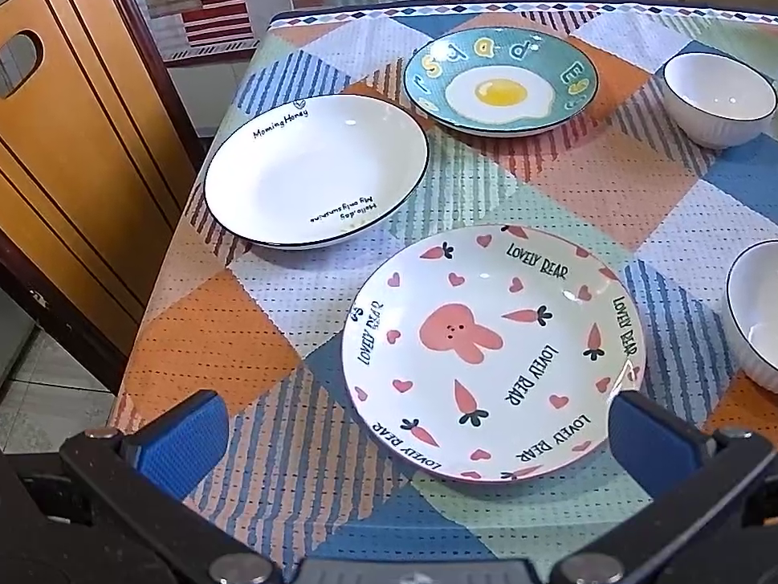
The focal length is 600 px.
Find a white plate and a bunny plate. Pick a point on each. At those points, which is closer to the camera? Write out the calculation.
White plate: pixel (317, 170), depth ≈ 55.4 cm
Bunny plate: pixel (494, 351), depth ≈ 40.8 cm
Compare the depths: 40.8 < 55.4
Closer: bunny plate
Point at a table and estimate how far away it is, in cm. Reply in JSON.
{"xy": [751, 178], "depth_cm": 50.7}
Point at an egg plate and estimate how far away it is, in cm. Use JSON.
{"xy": [502, 82], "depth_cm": 62.3}
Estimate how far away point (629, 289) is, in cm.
43.9
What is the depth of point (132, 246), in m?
0.73
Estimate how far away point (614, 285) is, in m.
0.40
